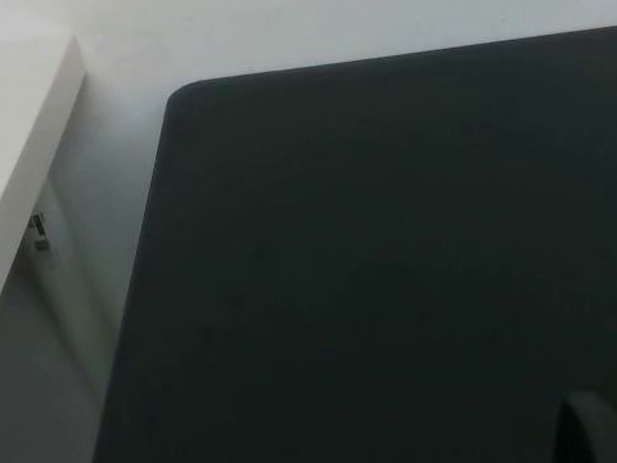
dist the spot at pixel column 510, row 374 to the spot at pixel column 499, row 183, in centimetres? 16.6
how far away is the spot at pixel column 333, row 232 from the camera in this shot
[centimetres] 49.0
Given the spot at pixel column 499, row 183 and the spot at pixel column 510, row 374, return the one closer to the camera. spot at pixel column 510, row 374
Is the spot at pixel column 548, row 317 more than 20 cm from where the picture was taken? Yes
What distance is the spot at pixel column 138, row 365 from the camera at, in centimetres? 41.8
